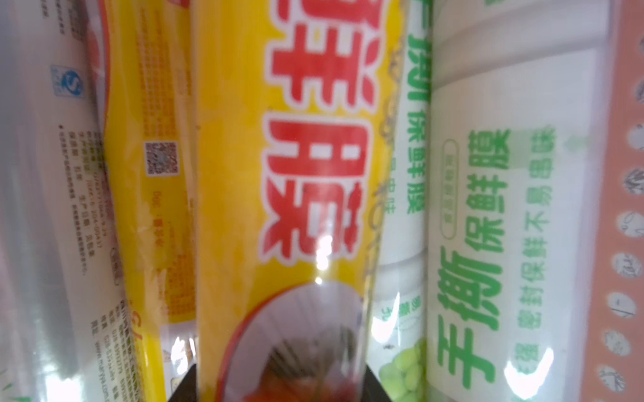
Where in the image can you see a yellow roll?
(297, 144)

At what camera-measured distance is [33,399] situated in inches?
3.59

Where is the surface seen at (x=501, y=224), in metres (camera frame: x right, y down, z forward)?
(0.055, 0.007, 0.107)

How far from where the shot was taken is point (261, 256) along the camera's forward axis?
0.050m

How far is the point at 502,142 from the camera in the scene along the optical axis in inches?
4.04

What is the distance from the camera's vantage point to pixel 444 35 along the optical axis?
10.8 centimetres

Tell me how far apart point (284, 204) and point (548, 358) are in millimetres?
112

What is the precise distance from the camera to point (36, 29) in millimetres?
79

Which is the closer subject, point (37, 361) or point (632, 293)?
point (37, 361)

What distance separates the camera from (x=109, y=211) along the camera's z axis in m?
0.102

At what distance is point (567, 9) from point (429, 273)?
3.32 inches

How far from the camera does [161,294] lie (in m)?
0.106

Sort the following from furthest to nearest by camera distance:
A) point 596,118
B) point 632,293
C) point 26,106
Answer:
point 632,293
point 596,118
point 26,106

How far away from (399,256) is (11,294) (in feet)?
0.413

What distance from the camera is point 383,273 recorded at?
0.123 m

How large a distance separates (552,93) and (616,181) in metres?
0.059

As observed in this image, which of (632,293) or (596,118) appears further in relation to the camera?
(632,293)

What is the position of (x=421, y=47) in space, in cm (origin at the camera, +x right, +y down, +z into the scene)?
(3.2, -4.8, 11.0)
